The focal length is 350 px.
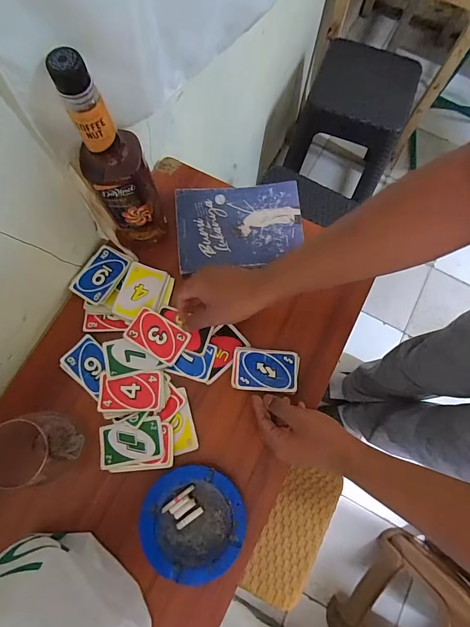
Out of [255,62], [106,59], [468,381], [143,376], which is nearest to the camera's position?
[106,59]

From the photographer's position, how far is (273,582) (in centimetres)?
66.4

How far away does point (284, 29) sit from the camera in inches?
41.45

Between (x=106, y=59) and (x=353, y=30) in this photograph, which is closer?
(x=106, y=59)

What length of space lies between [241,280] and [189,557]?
35.6 cm

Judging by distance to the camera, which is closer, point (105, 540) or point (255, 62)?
point (105, 540)

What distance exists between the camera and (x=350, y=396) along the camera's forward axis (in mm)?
1093

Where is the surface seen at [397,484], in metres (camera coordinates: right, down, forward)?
(0.157, 0.165, 0.340)

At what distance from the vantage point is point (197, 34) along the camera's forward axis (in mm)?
396

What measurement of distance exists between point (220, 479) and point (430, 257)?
0.36 m

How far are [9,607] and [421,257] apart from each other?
1.470 feet

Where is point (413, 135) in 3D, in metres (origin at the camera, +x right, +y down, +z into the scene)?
(0.662, -0.662, 1.298)

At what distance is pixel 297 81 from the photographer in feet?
4.27

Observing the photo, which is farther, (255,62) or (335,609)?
(255,62)

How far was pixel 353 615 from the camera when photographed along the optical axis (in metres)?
0.96

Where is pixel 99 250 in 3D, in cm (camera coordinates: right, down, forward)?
(-20.7, -9.6, 53.2)

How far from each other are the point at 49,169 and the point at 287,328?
0.38m

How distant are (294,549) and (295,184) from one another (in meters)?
0.67

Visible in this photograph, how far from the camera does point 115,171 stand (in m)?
0.39

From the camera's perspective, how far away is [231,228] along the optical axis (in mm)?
543

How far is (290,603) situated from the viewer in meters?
0.65

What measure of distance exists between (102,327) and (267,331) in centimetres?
25.1

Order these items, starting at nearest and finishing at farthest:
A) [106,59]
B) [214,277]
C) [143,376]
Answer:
[106,59], [214,277], [143,376]
